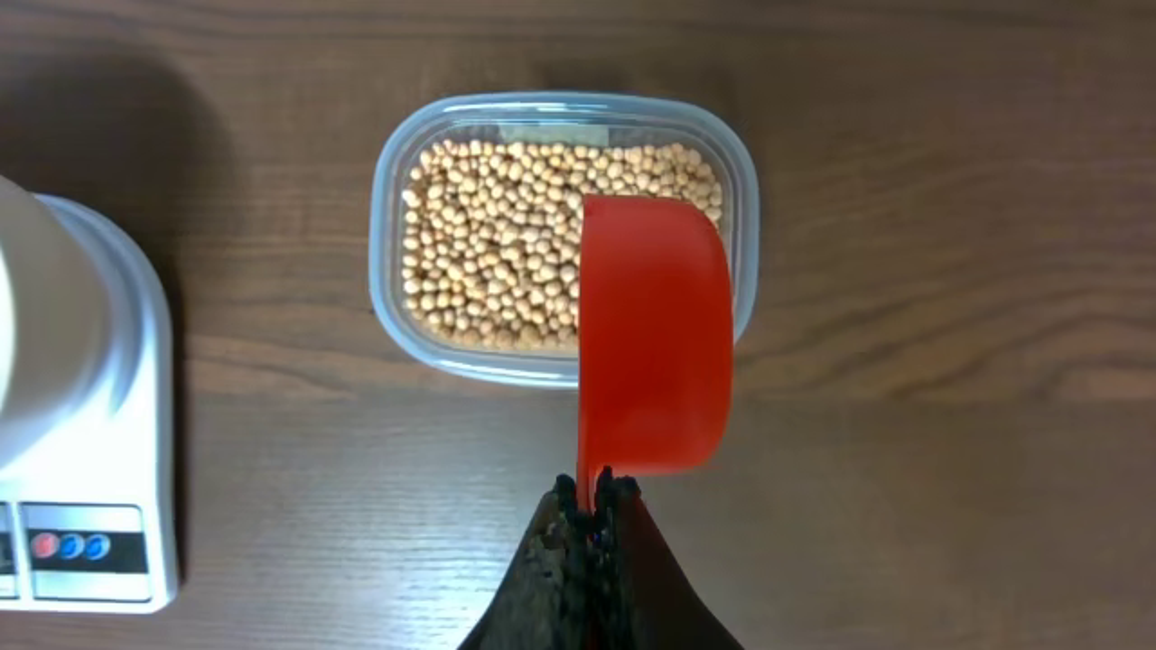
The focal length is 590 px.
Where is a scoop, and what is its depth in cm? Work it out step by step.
Location: (656, 333)
Edges: (581, 351), (732, 354)
Span in pixels = √((732 - 581)² + (354 - 351)²) = 151 px
Actual span ≈ 2.5 cm
Depth = focal length · actual span / span in pixels = 590 · 2.5 / 151 = 9.8 cm
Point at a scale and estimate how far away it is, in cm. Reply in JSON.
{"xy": [85, 479], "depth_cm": 30.2}
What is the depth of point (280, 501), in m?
0.320
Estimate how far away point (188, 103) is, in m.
0.321
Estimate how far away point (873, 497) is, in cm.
30.6
